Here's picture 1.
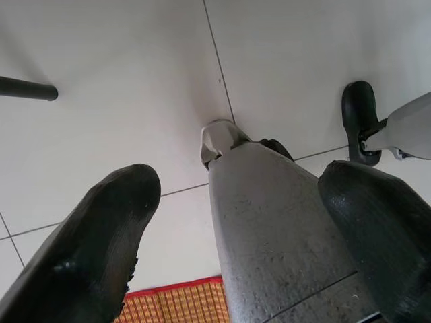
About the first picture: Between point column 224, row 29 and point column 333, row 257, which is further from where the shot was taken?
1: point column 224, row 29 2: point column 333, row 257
1
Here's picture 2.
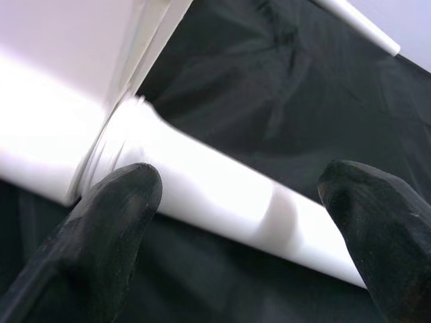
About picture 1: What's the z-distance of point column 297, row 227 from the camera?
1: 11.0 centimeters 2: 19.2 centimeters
1
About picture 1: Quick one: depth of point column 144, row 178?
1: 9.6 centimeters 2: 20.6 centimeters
1
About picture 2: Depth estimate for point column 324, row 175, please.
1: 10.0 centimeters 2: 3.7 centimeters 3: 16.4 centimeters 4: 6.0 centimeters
1
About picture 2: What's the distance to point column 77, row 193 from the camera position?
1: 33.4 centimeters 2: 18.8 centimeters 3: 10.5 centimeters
3
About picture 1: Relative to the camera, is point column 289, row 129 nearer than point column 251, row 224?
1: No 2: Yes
1
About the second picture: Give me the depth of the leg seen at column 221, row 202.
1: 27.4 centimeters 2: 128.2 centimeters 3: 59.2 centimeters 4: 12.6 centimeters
4
